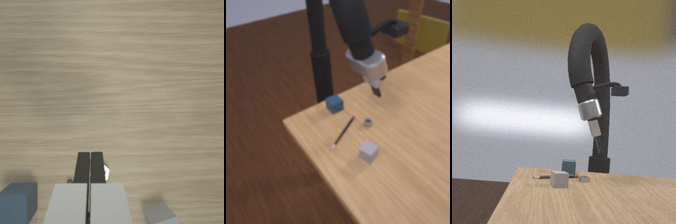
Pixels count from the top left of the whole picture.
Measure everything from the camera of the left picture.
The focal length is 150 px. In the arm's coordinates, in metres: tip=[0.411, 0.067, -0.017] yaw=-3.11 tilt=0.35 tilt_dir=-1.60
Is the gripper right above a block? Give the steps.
Block: at (17, 203)
Going straight down, the gripper lands at: (90, 142)
Error right in the picture ≈ -0.095 m
Error up in the picture ≈ -0.069 m
Picture right, in the arm's axes = (cos(yaw), sin(yaw)) = (cos(-3.11), sin(-3.11)) = (-1.000, -0.032)
Picture up, in the arm's axes = (-sin(yaw), cos(yaw)) = (0.032, -1.000)
Move = error right * picture right + error up * picture up = -0.095 * (-1.000, -0.032) + (-0.069) * (0.032, -1.000) = (0.093, 0.072) m
New position = tip + move = (0.411, 0.067) + (0.093, 0.072) = (0.504, 0.139) m
Distance to move = sqrt(0.093^2 + 0.072^2) = 0.118 m
Lined up (within 0.02 m)? 0.118 >= 0.02, so no
